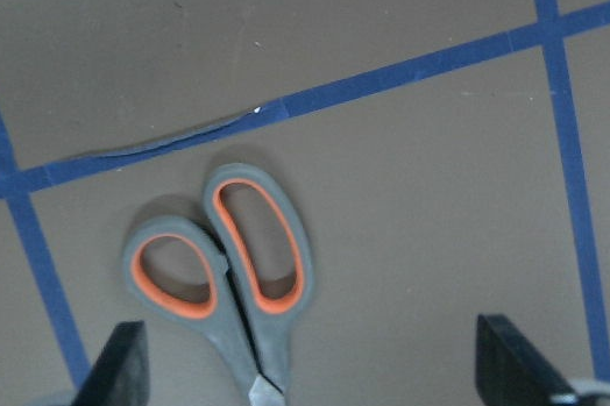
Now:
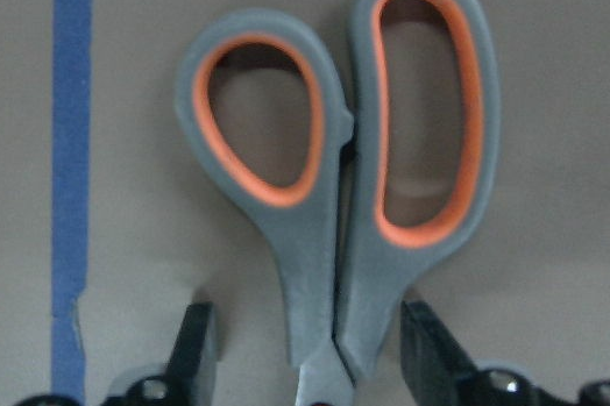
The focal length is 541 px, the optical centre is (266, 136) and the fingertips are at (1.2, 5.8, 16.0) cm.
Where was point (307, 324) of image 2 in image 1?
[243, 373]
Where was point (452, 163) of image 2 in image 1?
[288, 257]
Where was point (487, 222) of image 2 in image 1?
[320, 281]
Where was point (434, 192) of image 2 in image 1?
[286, 274]
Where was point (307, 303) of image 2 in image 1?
[239, 361]
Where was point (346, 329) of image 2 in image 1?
[266, 366]
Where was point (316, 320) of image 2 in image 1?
[247, 369]
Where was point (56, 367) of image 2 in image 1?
out of view
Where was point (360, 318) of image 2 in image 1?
[271, 358]
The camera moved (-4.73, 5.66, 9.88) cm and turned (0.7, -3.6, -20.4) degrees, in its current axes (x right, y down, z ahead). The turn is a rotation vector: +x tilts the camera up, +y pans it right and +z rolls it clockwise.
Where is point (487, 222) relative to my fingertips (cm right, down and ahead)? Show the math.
Same point in image 1: (320, 281)
Lens distortion: small
Without the rotation = (320, 281) rotated by (-0.7, 3.6, 20.4) degrees = (298, 305)
Shift in x = 298 - 487 = -189 px
Pixels from centre = 298 - 266 = 32 px
Depth = (focal length × move right - pixels from centre × move ahead) / shift = (541 × (-4.73) - 32 × 9.88) / (-189) = (-2558.93 - 316.16) / (-189) = -2875.09 / (-189) = 15.2 cm
Right of the camera = (x - centre x) × depth / focal length = (487 - 266) × 15.2 / 541 = 6.2 cm
Down from the camera = (y - centre y) × depth / focal length = (222 - 136) × 15.2 / 541 = 2.4 cm
From the fingertips = (right, down, depth) - fingertips = (6.2, 2.4, 15.2) - (1.2, 5.8, 16.0) = (5.0, -3.4, -0.8) cm
Between the fingers? no
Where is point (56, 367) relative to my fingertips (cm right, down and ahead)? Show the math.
Same point in image 1: out of view, so can't triangulate
Estimated depth ≈ 15.6 cm
Right of the camera = (x - centre x) × depth / focal length = (56 - 266) × 15.6 / 541 = -6.1 cm
Down from the camera = (y - centre y) × depth / focal length = (367 - 136) × 15.6 / 541 = 6.7 cm
From the fingertips = (right, down, depth) - fingertips = (-6.1, 6.7, 15.6) - (1.2, 5.8, 16.0) = (-7.3, 0.9, -0.4) cm
Between the fingers? no
